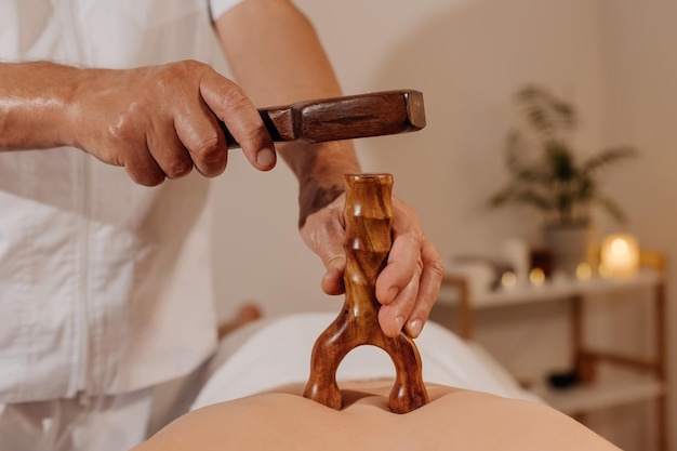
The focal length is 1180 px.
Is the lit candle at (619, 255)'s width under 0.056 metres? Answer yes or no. No.
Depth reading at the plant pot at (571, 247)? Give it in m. 2.87 metres.
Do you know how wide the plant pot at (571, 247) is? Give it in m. 0.12 metres.
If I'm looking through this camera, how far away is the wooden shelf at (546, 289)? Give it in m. 2.75 metres.
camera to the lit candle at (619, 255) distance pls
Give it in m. 2.96 metres.
